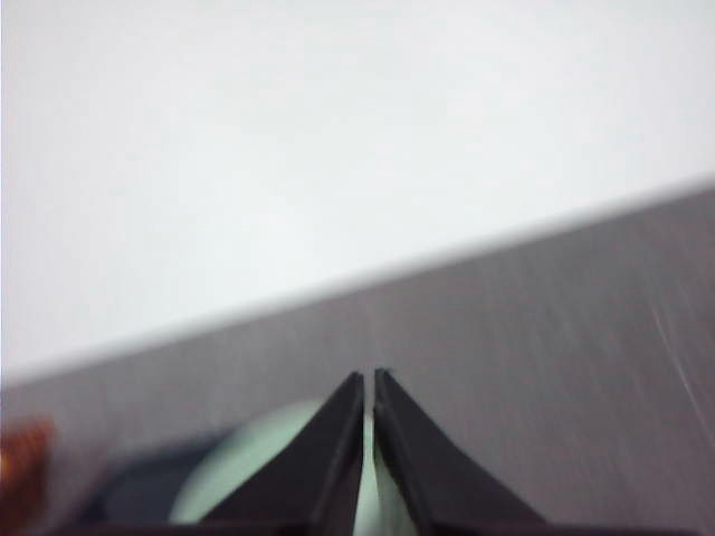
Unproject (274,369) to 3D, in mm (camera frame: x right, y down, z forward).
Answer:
(-100, 111, 546)

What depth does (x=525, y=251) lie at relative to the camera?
64.4 cm

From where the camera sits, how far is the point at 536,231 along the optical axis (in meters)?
0.699

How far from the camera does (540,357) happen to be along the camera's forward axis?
1.358 feet

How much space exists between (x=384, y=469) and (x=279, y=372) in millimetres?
449

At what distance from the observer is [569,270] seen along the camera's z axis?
1.771 feet

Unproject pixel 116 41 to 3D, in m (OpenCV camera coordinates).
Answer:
(-0.297, -0.267, 0.603)

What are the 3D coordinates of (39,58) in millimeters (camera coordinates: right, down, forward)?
(-397, -253, 613)

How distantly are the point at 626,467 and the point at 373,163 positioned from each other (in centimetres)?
47.6

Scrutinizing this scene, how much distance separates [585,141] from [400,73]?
0.256 meters

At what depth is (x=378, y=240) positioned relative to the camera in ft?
2.353

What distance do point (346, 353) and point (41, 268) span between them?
49.8cm

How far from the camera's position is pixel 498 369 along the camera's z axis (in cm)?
41.8

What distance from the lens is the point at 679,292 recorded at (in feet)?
1.422

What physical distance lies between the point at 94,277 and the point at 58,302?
0.240 ft

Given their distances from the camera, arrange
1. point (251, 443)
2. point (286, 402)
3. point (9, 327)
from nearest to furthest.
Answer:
point (251, 443) → point (286, 402) → point (9, 327)

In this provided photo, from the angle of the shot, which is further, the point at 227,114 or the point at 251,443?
the point at 227,114

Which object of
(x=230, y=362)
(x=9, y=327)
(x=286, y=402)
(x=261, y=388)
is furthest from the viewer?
(x=9, y=327)

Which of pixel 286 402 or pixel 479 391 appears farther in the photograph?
pixel 286 402

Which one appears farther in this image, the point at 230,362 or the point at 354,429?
the point at 230,362

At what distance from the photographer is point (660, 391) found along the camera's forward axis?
0.338 meters

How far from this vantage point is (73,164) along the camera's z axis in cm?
66.6

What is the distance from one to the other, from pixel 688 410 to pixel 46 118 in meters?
0.743
